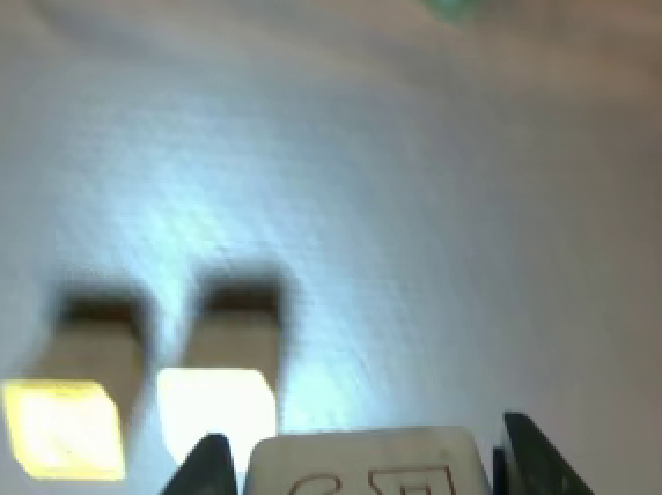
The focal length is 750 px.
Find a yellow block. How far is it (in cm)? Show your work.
Location: (61, 412)
Edges: (10, 430), (121, 430)
Apparent span = 121 - 10 = 111 px
Actual span ≈ 3.2 cm
Distance from the camera = focal length · actual span / apparent span = 750 · 3.2 / 111 = 21.6 cm
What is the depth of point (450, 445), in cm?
8.6
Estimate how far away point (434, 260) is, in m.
0.225
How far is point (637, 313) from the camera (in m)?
0.232
